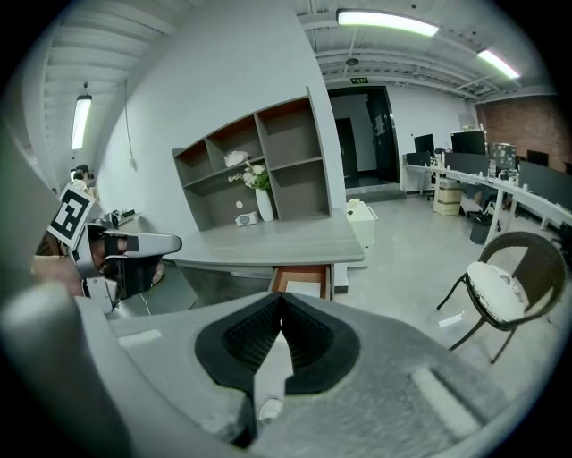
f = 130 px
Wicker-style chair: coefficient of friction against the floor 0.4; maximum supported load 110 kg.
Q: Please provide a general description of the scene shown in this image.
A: The image shows an office-like room viewed through a wide-angle lens, with a gripper in the foreground facing a grey desk with a shelving unit above it. A second hand-held device bearing a black-and-white marker is visible on the left, while a wicker-style chair stands on the right. Further workstations with monitors and a brick wall can be seen in the background.
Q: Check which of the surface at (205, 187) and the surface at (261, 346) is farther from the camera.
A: surface at (205, 187)
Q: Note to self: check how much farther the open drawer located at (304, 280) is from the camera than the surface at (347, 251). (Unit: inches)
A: 4.4
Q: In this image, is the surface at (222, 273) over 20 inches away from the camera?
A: yes
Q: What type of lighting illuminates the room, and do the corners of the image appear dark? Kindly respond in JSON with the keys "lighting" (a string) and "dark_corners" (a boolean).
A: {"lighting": "ceiling-mounted strip lights", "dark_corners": true}
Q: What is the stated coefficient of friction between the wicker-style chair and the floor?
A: The stated coefficient of friction between the chair and the floor is 0.4.
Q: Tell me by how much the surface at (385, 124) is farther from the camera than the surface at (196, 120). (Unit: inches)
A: 65.3
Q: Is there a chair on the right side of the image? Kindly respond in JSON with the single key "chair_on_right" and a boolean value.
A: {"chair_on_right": true}
